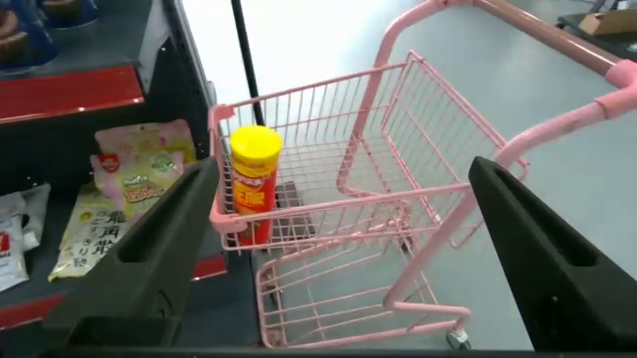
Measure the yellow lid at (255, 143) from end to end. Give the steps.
Real size ≈ 6.7 cm
Edge pixels: (230, 143), (282, 143)
Size in the image = 282 - 230 = 52 px
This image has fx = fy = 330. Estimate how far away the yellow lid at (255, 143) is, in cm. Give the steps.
Depth = focal length × real size / size in the image = 330 × 6.7 / 52 = 42.5 cm
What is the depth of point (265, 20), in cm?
269.3
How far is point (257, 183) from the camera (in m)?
0.448
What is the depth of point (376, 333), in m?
0.955
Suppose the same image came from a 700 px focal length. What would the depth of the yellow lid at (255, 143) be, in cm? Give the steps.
Depth = focal length × real size / size in the image = 700 × 6.7 / 52 = 90.2 cm
